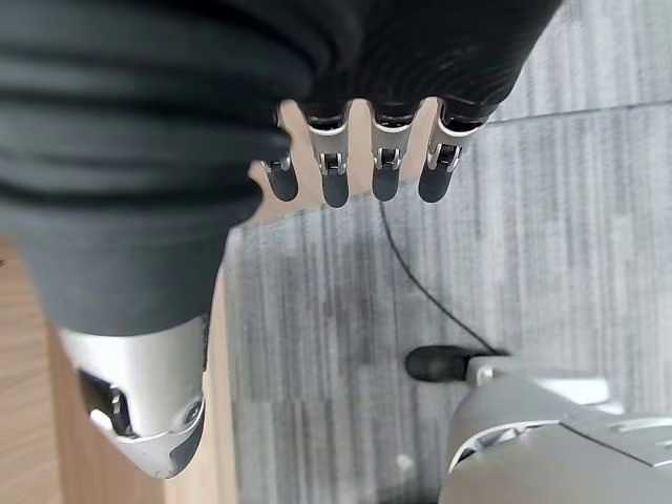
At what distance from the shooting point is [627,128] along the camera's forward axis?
554 mm

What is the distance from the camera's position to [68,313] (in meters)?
0.066

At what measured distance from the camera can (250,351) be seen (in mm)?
684

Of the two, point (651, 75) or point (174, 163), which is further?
point (651, 75)

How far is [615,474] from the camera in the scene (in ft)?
0.619

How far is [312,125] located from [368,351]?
56.6 centimetres

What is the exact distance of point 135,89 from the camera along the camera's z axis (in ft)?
0.151

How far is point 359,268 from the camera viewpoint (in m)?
0.638

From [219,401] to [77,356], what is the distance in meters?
0.631

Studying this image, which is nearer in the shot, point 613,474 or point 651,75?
point 613,474

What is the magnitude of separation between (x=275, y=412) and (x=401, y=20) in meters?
0.708

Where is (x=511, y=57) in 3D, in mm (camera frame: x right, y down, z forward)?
(45, -49, 77)

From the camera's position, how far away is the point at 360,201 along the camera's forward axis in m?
0.636

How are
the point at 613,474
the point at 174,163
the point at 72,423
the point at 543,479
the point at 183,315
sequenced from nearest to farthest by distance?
the point at 174,163, the point at 183,315, the point at 613,474, the point at 543,479, the point at 72,423

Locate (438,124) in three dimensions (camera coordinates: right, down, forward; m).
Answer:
(0.046, -0.056, 0.129)

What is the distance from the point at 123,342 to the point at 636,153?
77.9 centimetres

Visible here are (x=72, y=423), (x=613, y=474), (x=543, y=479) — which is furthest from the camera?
(x=72, y=423)

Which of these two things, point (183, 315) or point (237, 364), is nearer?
point (183, 315)

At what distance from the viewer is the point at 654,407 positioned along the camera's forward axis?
1.801ft

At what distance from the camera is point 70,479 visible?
674mm

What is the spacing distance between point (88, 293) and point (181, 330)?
0.064 feet

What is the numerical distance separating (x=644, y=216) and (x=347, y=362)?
0.569 metres

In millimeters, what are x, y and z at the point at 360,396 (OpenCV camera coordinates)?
(81, 248, 643)
